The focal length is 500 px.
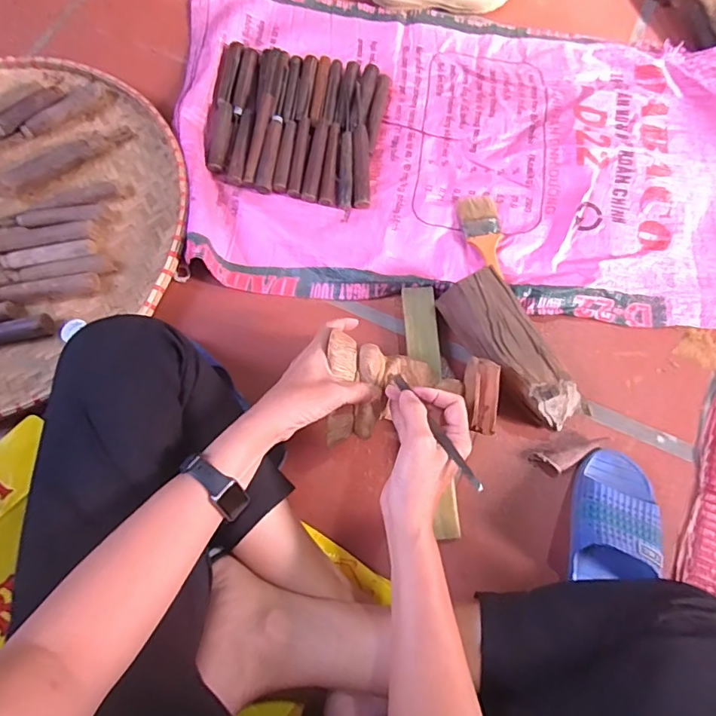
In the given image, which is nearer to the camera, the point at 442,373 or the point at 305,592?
the point at 305,592

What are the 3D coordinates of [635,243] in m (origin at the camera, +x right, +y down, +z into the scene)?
(0.356, -0.147, 0.636)

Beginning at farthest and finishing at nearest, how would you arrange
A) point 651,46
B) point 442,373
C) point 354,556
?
point 651,46 > point 442,373 > point 354,556

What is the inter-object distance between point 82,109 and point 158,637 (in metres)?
0.66

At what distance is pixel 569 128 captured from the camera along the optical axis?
2.185 ft

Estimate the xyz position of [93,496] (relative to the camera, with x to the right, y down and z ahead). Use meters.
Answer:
(-0.213, 0.112, 0.401)

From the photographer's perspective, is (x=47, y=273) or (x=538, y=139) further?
(x=538, y=139)

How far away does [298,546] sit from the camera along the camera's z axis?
0.47 m

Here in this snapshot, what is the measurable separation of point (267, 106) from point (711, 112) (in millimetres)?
614

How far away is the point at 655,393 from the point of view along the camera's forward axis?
0.59 metres

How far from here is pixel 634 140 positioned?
0.67 metres

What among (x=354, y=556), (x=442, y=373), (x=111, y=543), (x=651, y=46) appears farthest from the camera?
(x=651, y=46)

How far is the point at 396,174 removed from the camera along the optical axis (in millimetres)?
665

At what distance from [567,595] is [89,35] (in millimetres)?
941

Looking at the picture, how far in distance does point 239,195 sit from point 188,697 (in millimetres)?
543

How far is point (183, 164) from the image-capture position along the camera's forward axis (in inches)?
24.66

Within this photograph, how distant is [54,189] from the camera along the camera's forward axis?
0.65 metres

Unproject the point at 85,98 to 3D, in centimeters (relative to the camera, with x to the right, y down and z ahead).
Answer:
(-37.0, -35.2, 67.4)

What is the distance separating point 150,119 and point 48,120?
0.458ft

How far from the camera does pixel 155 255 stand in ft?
2.00

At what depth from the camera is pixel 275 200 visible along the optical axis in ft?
2.12

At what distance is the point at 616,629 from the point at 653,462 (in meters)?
0.24

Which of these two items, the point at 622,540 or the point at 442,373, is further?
the point at 442,373
